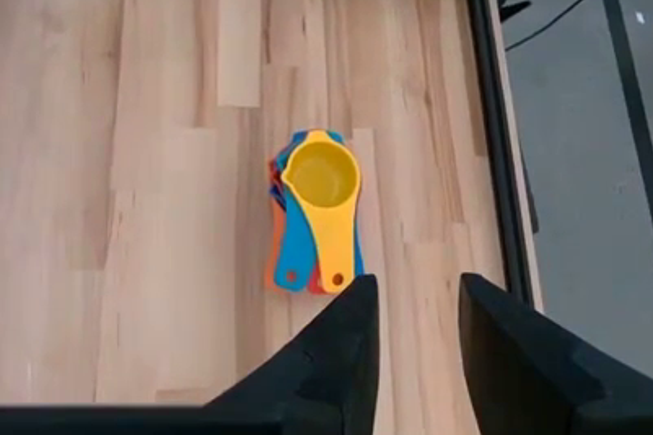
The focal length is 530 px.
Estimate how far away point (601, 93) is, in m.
1.785
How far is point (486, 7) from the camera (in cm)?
64.1
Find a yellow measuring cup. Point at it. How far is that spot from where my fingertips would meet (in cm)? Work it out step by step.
Where the fingertips would meet: at (424, 294), depth ≈ 10.9 cm
Yellow measuring cup: at (321, 175), depth ≈ 47.4 cm
Forward = object depth - fingertip depth = 47.4 - 10.9 = 36.5 cm
Right of the fingertips ≈ -5.7 cm
Down from the fingertips ≈ -4.5 cm
Straight-line distance = √(forward² + right² + down²) = √(36.5² + (-5.7)² + (-4.5)²) = 37.2 cm
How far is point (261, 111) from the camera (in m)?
0.540
